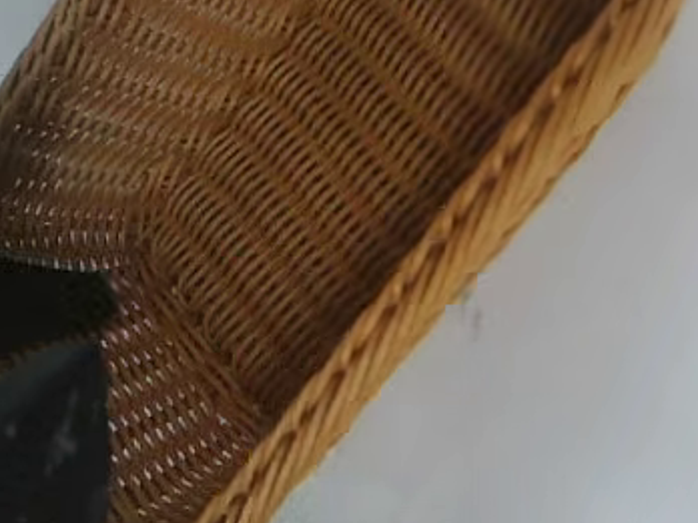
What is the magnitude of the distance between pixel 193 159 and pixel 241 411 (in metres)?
0.101

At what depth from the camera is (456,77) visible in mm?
354

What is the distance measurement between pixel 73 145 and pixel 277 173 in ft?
0.243

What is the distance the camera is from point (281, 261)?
39.6 cm

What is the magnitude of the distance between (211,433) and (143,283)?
0.235ft

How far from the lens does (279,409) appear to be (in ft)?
1.295

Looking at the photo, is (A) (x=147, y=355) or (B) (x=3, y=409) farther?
(A) (x=147, y=355)

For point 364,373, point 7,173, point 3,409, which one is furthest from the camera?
point 7,173

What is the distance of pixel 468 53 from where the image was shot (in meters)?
0.351

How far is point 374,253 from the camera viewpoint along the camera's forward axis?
37.2 cm

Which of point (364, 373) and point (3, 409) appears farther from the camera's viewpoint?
point (364, 373)

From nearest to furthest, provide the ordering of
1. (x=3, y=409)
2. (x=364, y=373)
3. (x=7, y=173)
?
(x=3, y=409)
(x=364, y=373)
(x=7, y=173)

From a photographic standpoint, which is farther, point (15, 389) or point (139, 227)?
point (139, 227)

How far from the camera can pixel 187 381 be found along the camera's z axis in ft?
1.305

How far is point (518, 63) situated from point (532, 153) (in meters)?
0.083

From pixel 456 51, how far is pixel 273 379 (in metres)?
0.143

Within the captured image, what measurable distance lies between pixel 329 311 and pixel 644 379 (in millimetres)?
120

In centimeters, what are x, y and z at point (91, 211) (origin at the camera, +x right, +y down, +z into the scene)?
(-9.9, -2.0, 40.5)

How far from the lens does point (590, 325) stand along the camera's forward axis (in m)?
0.327

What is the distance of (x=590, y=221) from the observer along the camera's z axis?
12.92 inches

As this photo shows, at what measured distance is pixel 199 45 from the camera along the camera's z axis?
14.98 inches

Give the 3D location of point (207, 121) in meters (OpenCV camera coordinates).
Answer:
(-0.056, -0.055, 0.406)

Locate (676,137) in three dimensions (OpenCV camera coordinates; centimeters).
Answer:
(10.2, -3.8, 31.1)
